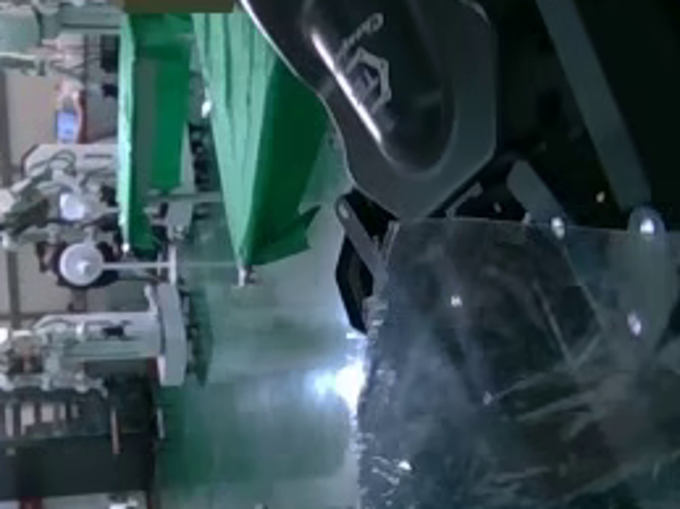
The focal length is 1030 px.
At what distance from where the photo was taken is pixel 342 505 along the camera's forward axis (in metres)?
4.053

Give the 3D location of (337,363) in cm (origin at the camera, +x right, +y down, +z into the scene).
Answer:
(-0.9, 43.4, 406.7)

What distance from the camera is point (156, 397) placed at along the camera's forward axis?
315.41 inches

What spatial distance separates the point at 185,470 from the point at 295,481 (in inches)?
111.67

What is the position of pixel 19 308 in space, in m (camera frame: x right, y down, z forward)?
(-2.616, 0.447, 8.437)

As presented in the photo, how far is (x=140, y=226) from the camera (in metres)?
5.149

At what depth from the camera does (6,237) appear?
5.980 meters

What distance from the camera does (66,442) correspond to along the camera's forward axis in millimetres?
8067

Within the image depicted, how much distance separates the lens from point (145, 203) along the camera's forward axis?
5.133 m

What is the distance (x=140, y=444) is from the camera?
26.801 feet

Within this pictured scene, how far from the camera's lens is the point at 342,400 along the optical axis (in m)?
4.012

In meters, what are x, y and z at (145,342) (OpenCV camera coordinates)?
(-1.261, 0.578, 6.702)

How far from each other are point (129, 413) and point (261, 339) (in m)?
3.042

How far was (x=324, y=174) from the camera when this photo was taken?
2.007 m

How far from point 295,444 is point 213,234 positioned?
6.225 ft
